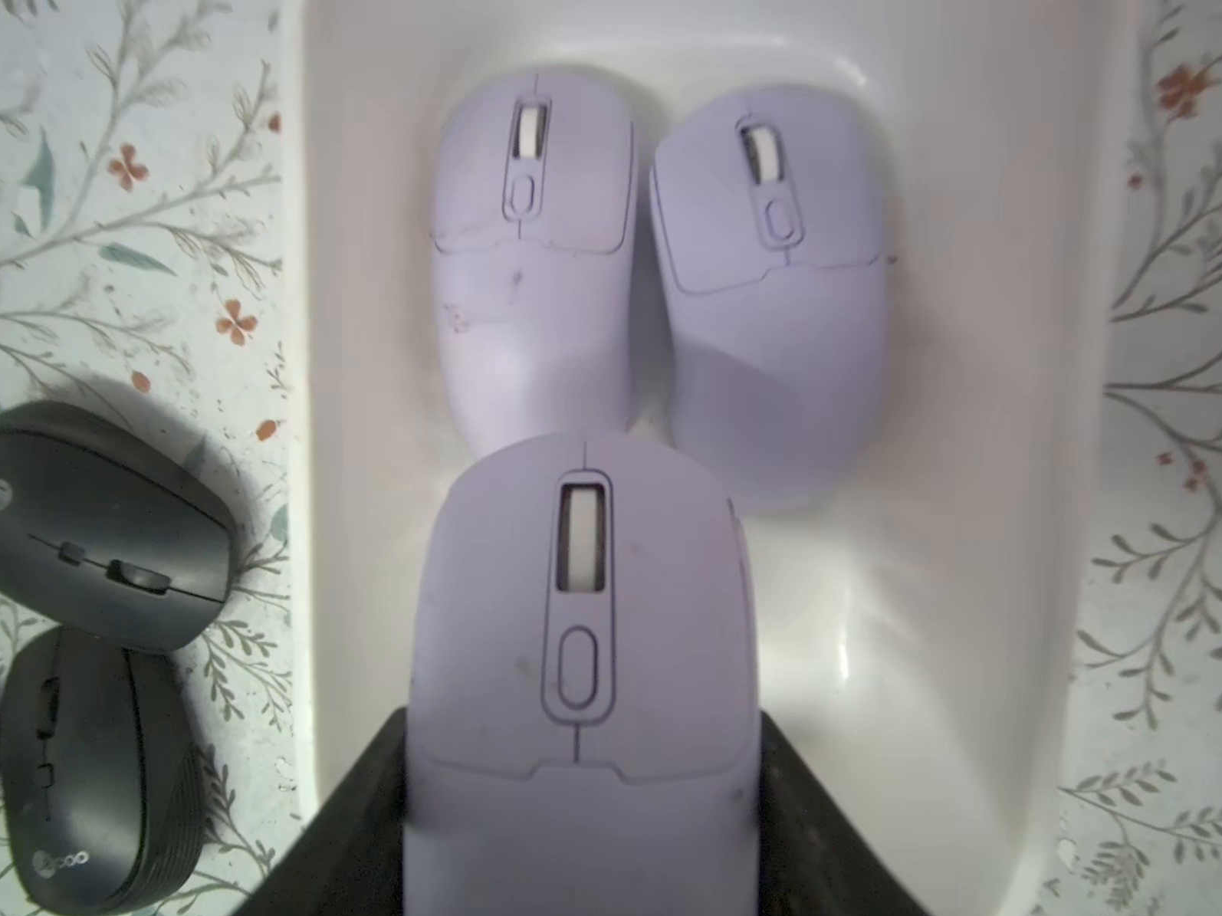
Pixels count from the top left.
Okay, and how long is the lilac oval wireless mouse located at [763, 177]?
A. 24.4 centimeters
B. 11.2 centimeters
B
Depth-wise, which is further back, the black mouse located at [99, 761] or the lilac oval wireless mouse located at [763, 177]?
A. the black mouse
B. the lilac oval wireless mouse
A
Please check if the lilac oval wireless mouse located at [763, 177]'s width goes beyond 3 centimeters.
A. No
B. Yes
B
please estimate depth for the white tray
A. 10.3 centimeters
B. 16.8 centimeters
B
